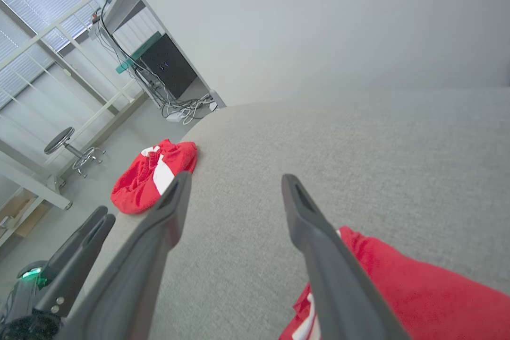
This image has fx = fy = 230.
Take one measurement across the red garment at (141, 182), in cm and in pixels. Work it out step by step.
True size ≈ 20.1 cm
Edge pixels: (114, 205), (190, 142)
Size in the image = √((190 − 114)² + (205 − 142)²) = 99 px
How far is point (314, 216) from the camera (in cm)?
8.1
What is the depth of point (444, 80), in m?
0.474
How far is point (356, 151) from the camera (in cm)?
26.1
